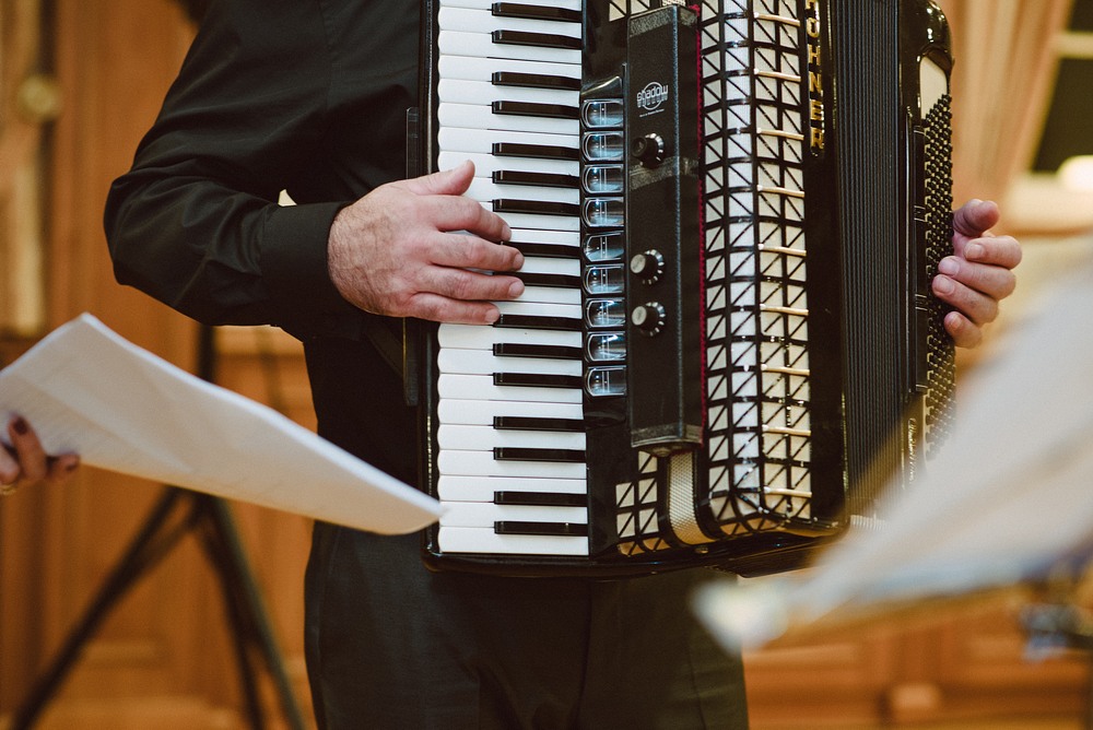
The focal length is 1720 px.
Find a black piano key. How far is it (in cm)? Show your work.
Position in the image: (540, 498)
Edges: (493, 497), (587, 501)
Apparent size = √((587 - 493)² + (501 - 497)²) = 94 px
Actual size ≈ 6.7 cm
Depth = focal length × actual size / apparent size = 1720 × 6.7 / 94 = 122.6 cm
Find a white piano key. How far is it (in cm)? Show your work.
Position in the image: (507, 542)
Edges: (437, 538), (587, 548)
Apparent size = √((587 - 437)² + (548 - 538)²) = 150 px
Actual size ≈ 10.6 cm
Depth = focal length × actual size / apparent size = 1720 × 10.6 / 150 = 121.5 cm
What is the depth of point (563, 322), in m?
1.238
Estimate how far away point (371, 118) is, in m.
1.302
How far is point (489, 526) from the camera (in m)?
1.217
